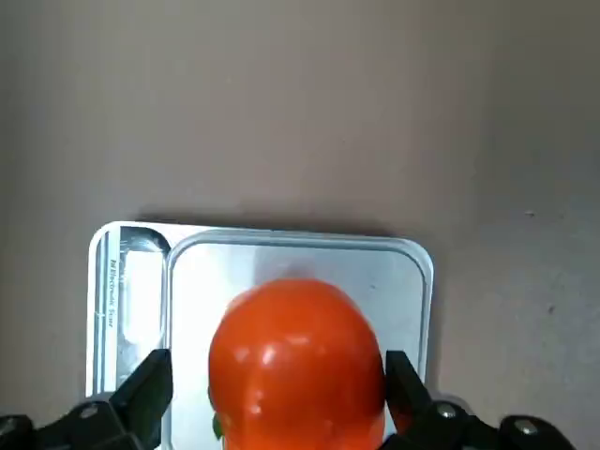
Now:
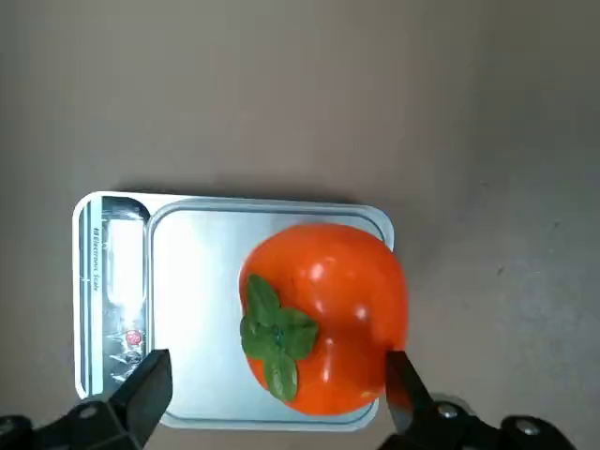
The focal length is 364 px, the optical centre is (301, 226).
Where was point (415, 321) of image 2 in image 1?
[454, 365]
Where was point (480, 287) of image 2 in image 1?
[527, 329]
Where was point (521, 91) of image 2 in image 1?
[571, 114]
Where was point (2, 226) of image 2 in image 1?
[20, 255]
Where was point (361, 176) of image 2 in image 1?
[394, 206]
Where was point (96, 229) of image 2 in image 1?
[113, 261]
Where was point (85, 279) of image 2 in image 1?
[100, 314]
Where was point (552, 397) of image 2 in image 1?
out of view
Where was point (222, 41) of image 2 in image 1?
[249, 66]
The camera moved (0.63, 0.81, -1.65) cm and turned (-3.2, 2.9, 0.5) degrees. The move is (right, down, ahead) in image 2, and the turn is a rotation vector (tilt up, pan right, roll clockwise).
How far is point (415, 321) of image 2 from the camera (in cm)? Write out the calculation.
In image 1: (454, 365)
Lens distortion: small
Corrected for the turn = (454, 365) rotated by (3.2, -2.9, -0.5) degrees = (431, 339)
Parallax in y = 339 − 321 = 18 px
Pixels from centre = 339 − 226 = 113 px
Depth = (focal length × move down − pixels from centre × move ahead) ÷ parallax = (364 × 0.81 − 113 × (-1.65)) ÷ 18 = (294.84 − (-186.45)) ÷ 18 = 481.29 ÷ 18 = 26.7 cm
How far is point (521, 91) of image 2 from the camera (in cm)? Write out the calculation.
In image 1: (571, 114)
Lens distortion: small
Corrected for the turn = (571, 114) rotated by (3.2, -2.9, -0.5) degrees = (547, 93)
Parallax in x = 547 − 521 = 26 px
Pixels from centre = 547 − 301 = 246 px
Depth = (focal length × move right − pixels from centre × move ahead) ÷ parallax = (364 × 0.63 − 246 × (-1.65)) ÷ 26 = (229.32 − (-405.9)) ÷ 26 = 635.22 ÷ 26 = 24.4 cm
